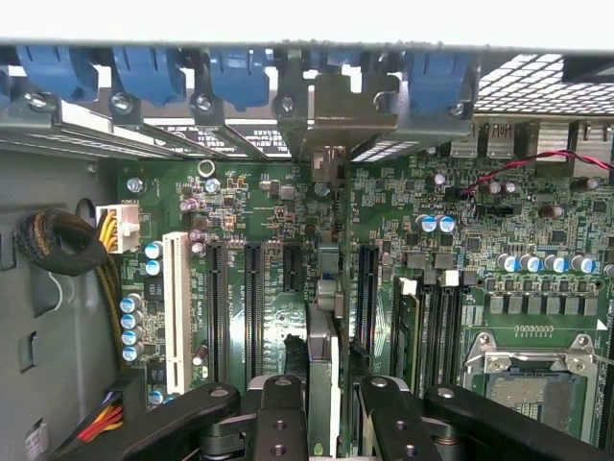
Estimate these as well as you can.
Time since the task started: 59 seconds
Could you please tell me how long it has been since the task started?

It has been 59 seconds since the task started.

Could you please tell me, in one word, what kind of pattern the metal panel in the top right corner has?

Mesh

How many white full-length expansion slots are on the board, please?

There is one long white expansion slot on the board.

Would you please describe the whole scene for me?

The view looks into an open computer case with a green circuit board full of slots, connectors and small components. Blue latches line the top edge, and bundled cables run along the left side. A black gripper reaches in from the bottom, around a card standing upright near the middle.

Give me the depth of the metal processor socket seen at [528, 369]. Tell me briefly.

Close to 0.210 meters.

